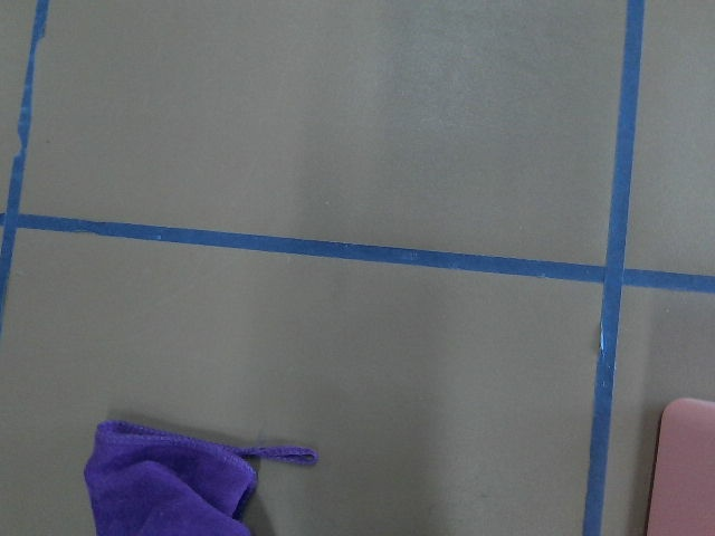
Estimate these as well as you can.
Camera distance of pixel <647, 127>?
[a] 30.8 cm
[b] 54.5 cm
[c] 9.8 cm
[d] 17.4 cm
a

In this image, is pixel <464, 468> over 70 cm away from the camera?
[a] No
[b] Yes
a

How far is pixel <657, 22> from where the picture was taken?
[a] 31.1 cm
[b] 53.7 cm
a

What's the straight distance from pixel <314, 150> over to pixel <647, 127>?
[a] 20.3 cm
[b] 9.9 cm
a

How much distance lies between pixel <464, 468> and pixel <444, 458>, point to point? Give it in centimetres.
1.3 cm.

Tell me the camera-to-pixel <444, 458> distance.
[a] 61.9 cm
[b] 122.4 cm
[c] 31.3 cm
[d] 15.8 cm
c

